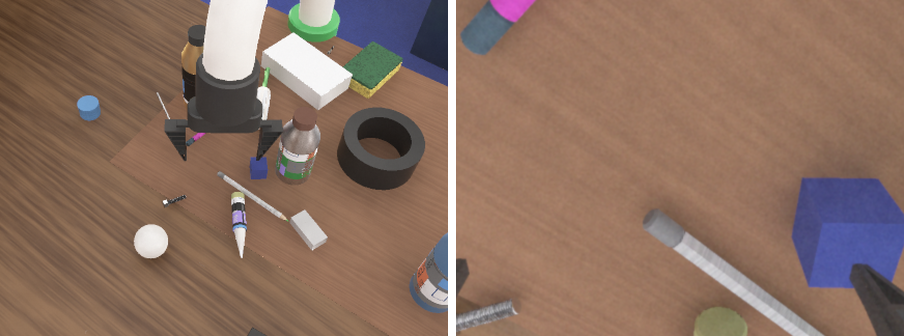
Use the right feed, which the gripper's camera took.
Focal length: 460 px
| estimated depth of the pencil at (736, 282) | 15.2 centimetres |
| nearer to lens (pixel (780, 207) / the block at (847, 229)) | The block at (847, 229) |
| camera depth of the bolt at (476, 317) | 16.0 centimetres |
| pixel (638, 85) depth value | 12.5 centimetres |
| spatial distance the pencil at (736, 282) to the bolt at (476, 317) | 9.1 centimetres |
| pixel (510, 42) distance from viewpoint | 11.9 centimetres |
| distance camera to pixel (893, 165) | 13.9 centimetres |
